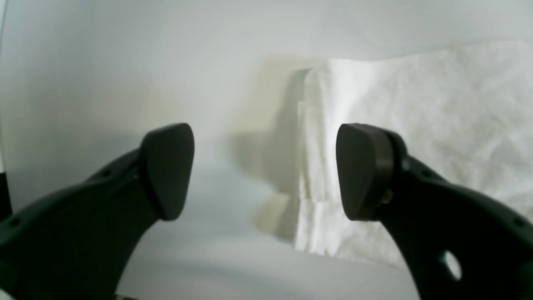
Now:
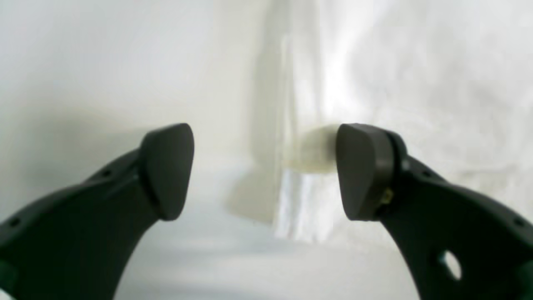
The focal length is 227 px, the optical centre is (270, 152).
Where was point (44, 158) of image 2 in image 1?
hidden
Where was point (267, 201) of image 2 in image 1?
[287, 222]
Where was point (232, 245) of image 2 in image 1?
[256, 257]
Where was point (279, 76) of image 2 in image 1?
[300, 125]
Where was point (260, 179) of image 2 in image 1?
[282, 203]
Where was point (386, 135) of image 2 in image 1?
on the gripper
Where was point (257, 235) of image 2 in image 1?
[278, 250]
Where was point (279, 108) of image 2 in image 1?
[300, 149]
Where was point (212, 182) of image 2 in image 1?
[243, 204]
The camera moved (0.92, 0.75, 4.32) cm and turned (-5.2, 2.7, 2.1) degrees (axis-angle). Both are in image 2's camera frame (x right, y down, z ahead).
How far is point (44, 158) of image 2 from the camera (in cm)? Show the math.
Match in image 1: hidden, so can't triangulate
Depth ≈ 19.5 cm
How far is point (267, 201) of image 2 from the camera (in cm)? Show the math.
Match in image 1: (287, 222)
Lens distortion: small
Corrected for the turn = (287, 222) rotated by (5.2, -2.7, -2.1) degrees = (278, 199)
Parallax in x = 278 − 267 = 11 px
Pixels from centre = 278 − 270 = 8 px
Depth = (focal length × move right − pixels from centre × move ahead) ÷ parallax = (227 × 0.92 − 8 × 4.32) ÷ 11 = (208.84 − 34.56) ÷ 11 = 174.28 ÷ 11 = 15.8 cm
